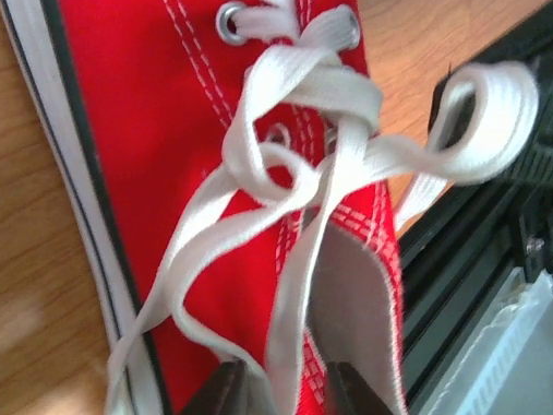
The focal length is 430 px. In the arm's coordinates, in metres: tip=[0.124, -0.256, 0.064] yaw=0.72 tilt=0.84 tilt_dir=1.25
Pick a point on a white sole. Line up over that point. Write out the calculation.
White sole: pixel (136, 400)
Going straight down, the gripper lands at: (287, 387)
Gap right in the picture ≈ -0.018 m
Gap up in the picture ≈ -0.010 m
Picture right, in the arm's axes = (cos(yaw), sin(yaw)) = (cos(0.72), sin(0.72)) = (0.752, 0.659)
Picture up, in the arm's axes = (-sin(yaw), cos(yaw)) = (-0.659, 0.752)
Move = gap right × picture right + gap up × picture up = -0.018 × (0.752, 0.659) + (-0.010) × (-0.659, 0.752) = (-0.007, -0.019) m
Goal = tip + move = (0.124, -0.256) + (-0.007, -0.019) = (0.117, -0.275) m
Length of the move = √((-0.007)² + (-0.019)²) = 0.02025 m
Lined up before the move (within 0.02 m)? 0.02025 ≥ 0.02, so no
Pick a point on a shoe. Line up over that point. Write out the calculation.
Shoe: pixel (206, 99)
Going straight down, the gripper lands at: (287, 387)
Gap right in the picture ≈ -0.006 m
Gap up in the picture ≈ 0.066 m
Picture right, in the arm's axes = (cos(yaw), sin(yaw)) = (cos(0.72), sin(0.72)) = (0.752, 0.659)
Picture up, in the arm's axes = (-sin(yaw), cos(yaw)) = (-0.659, 0.752)
Move = gap right × picture right + gap up × picture up = -0.006 × (0.752, 0.659) + 0.066 × (-0.659, 0.752) = (-0.048, 0.046) m
Goal = tip + move = (0.124, -0.256) + (-0.048, 0.046) = (0.076, -0.210) m
Length of the move = √((-0.048)² + 0.046²) = 0.066 m
Lined up before the move (within 0.02 m)? 0.066 ≥ 0.02, so no
